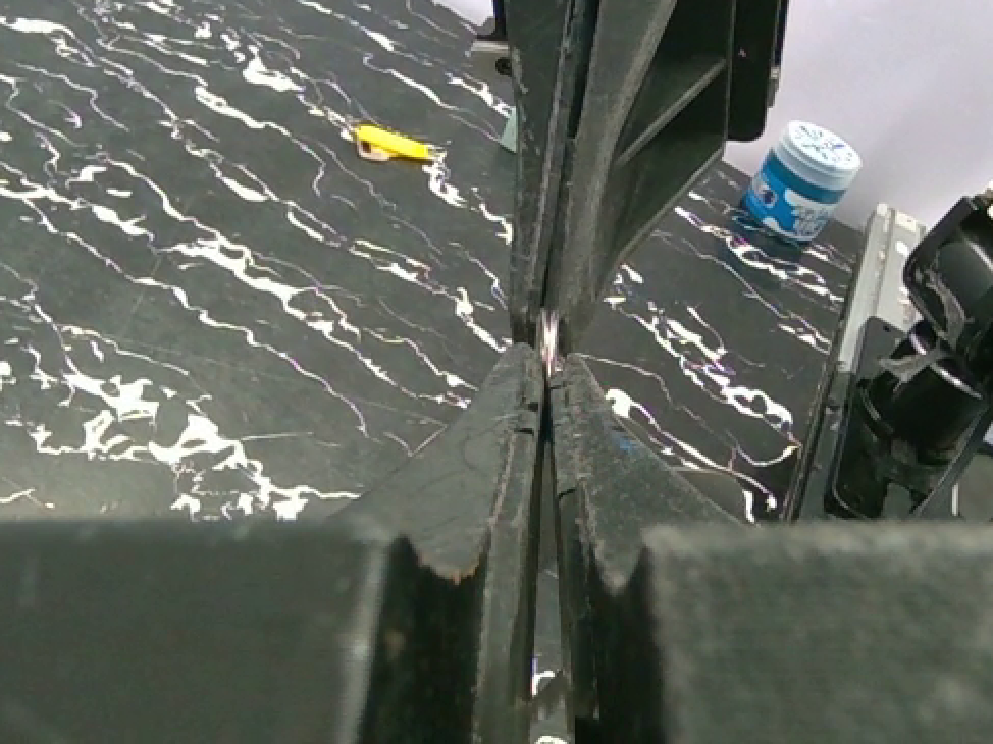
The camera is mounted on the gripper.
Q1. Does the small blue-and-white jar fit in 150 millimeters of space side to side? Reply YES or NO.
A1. YES

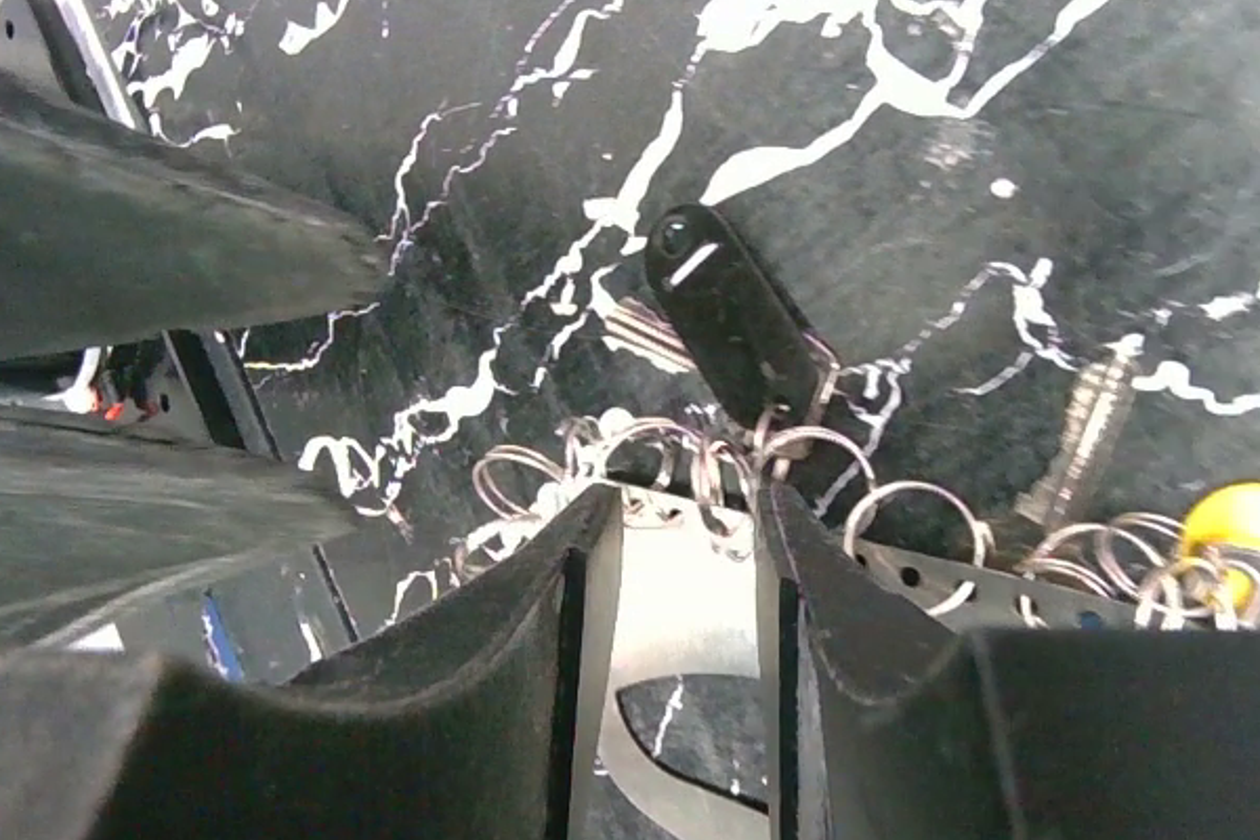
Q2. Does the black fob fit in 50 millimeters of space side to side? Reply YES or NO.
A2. YES

